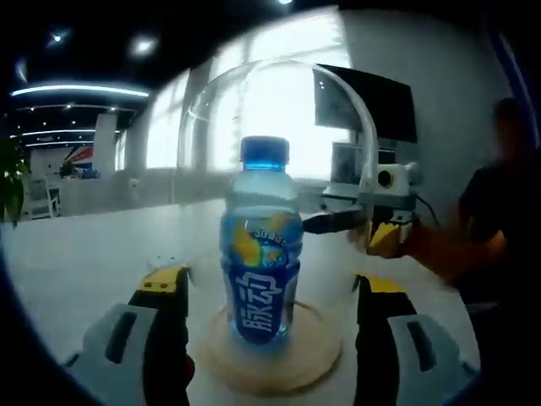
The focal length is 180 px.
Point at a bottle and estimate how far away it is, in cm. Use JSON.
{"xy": [262, 223], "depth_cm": 11.7}
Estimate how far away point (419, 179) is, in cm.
19.9
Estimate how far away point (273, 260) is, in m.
0.120
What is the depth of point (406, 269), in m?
0.319
